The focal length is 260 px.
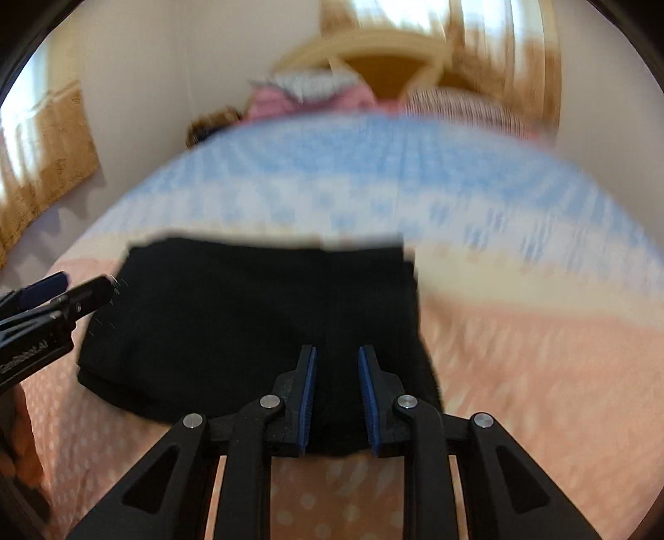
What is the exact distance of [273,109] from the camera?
0.920 metres

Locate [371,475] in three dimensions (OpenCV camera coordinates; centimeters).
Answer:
(1.8, 9.3, 10.0)

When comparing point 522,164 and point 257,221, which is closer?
point 257,221

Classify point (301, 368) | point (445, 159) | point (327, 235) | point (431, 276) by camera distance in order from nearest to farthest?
point (301, 368) → point (431, 276) → point (327, 235) → point (445, 159)

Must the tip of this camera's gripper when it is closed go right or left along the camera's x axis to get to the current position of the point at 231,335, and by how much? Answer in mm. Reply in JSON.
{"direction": "left", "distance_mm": 61}

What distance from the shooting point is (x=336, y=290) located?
0.155 meters

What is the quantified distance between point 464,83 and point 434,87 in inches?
7.09

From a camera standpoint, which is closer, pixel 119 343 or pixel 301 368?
pixel 301 368

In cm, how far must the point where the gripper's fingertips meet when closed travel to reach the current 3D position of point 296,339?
2.4

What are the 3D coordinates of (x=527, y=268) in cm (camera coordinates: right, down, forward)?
(18.4, -1.5, 19.6)

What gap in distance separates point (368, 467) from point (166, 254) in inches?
8.64

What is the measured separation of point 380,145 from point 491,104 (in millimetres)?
996

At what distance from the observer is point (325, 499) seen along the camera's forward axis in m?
0.093

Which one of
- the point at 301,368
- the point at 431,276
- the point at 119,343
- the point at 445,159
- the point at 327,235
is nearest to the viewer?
the point at 301,368

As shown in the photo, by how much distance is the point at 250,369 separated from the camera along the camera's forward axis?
0.408 feet

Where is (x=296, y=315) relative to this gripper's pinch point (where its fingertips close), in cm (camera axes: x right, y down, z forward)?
(-2.3, -1.9, 1.6)

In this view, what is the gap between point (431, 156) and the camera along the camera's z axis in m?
0.428

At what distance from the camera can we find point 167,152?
127.9 cm

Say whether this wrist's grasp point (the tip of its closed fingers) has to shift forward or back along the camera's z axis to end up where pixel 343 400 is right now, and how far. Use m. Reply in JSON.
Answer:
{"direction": "back", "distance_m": 0.021}

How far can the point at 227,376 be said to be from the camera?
12.2 centimetres

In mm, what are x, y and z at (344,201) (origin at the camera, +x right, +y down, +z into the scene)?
(11, -101, 300)

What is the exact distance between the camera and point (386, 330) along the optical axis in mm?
132

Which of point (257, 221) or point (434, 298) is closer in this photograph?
point (434, 298)

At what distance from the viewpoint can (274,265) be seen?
17.2 centimetres

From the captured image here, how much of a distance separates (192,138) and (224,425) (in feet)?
5.677

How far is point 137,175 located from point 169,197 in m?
1.249
